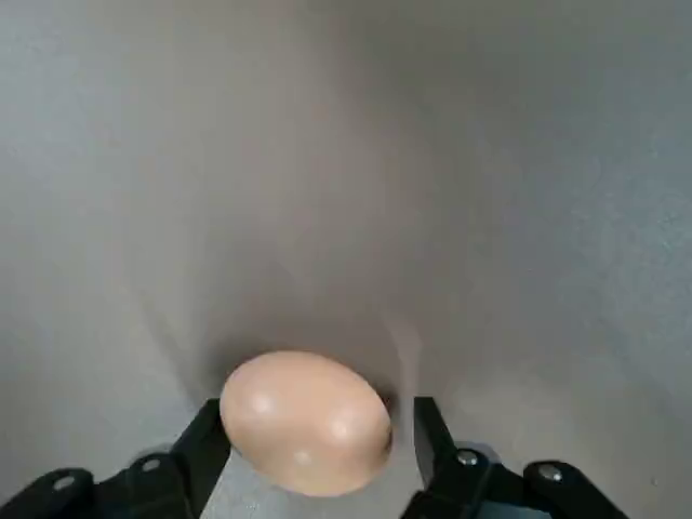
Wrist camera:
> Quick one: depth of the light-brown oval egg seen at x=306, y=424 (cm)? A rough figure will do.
13
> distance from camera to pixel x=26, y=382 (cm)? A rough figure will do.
16
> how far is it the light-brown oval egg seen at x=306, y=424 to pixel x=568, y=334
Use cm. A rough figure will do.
10
